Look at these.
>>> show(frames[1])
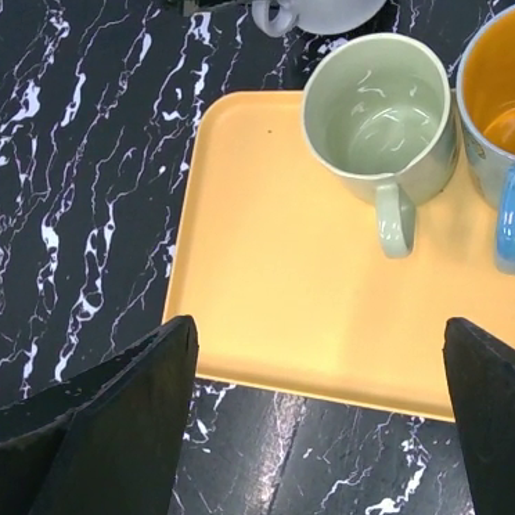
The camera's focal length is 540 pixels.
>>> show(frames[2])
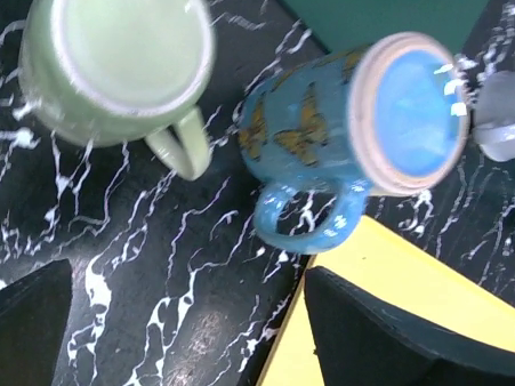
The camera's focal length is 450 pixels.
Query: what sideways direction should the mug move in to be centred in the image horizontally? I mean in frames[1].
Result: left
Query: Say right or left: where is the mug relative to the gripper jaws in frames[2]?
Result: left
